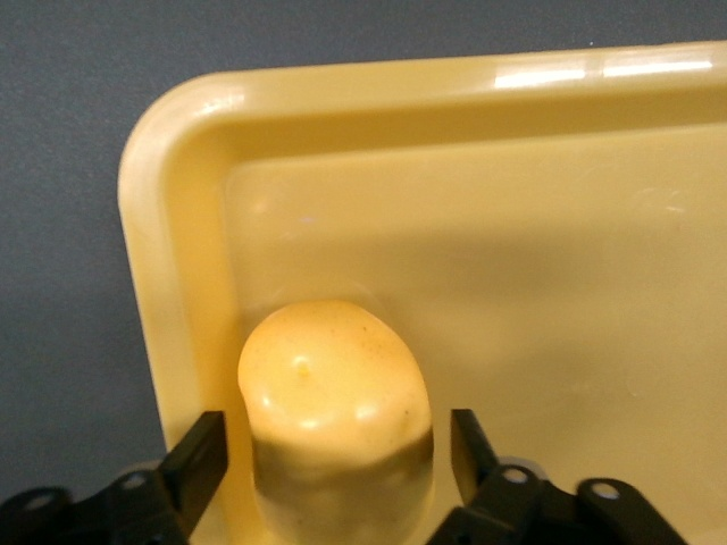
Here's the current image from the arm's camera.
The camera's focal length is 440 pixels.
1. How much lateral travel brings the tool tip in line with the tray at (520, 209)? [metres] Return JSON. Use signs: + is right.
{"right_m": 0.070}
